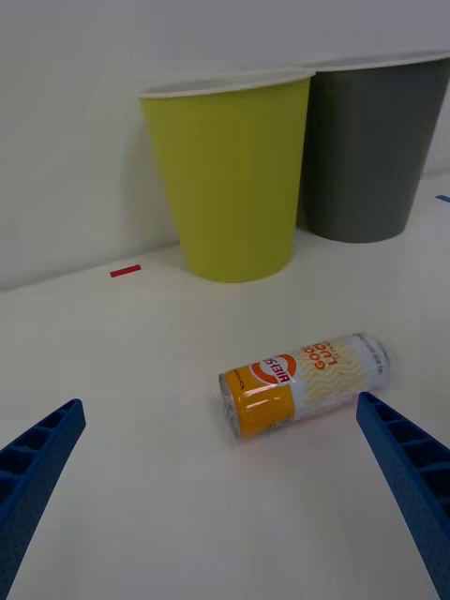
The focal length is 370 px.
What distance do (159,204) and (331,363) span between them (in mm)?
389

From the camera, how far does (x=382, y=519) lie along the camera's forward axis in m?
0.23

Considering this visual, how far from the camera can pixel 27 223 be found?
513mm

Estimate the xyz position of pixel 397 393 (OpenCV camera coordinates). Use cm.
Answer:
(14.9, 7.8, 31.3)

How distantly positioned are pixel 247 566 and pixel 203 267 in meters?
0.34

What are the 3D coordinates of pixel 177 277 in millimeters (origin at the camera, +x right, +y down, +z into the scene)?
(-65, -35, 518)

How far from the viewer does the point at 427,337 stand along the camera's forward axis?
0.37 metres

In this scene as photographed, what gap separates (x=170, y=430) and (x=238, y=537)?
10.3 centimetres

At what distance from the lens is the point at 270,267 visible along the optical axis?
487mm

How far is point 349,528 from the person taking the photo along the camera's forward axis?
8.98 inches

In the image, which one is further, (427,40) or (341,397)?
(427,40)

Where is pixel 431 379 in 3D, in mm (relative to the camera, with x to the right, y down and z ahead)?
(182, 68, 321)

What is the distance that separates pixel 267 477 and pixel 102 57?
50.2 centimetres

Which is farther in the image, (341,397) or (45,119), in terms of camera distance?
(45,119)

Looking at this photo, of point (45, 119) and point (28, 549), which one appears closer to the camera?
point (28, 549)

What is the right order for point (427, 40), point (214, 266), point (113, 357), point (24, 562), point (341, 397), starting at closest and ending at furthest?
1. point (24, 562)
2. point (341, 397)
3. point (113, 357)
4. point (214, 266)
5. point (427, 40)

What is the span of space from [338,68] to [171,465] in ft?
1.47

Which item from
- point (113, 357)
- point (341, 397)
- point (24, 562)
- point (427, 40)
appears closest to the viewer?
point (24, 562)

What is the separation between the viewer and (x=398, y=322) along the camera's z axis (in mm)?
388

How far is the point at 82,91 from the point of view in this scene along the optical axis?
0.46m

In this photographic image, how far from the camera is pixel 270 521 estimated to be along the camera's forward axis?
23.7cm

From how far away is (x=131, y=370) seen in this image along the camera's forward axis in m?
0.38

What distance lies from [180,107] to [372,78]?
22.2 centimetres
